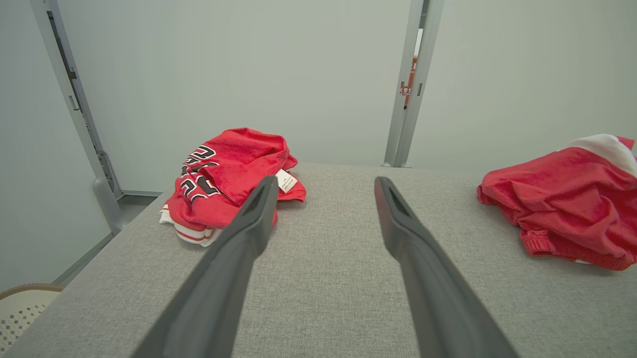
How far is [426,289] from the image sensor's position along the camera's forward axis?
0.205 feet

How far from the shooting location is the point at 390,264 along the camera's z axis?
0.264m

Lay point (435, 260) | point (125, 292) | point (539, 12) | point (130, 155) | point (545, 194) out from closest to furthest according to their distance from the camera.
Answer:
point (435, 260)
point (125, 292)
point (545, 194)
point (539, 12)
point (130, 155)

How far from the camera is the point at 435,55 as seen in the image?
65.7 centimetres

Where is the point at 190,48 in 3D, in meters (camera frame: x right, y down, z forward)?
(-0.349, -0.340, 0.657)

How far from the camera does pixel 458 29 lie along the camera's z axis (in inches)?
24.65

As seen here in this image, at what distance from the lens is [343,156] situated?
2.608ft

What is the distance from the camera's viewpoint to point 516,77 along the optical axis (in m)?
0.672

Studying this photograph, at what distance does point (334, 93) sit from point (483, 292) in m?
0.597

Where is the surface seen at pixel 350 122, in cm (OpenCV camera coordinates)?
(10.1, -15.1, 74.4)

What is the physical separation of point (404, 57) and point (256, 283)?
26.37 inches

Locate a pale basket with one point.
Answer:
[20, 308]

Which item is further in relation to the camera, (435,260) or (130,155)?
(130,155)

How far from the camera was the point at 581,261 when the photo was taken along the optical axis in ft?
0.874

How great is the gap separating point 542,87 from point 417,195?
645 mm

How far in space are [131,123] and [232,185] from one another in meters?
0.663

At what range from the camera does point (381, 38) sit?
2.097 ft
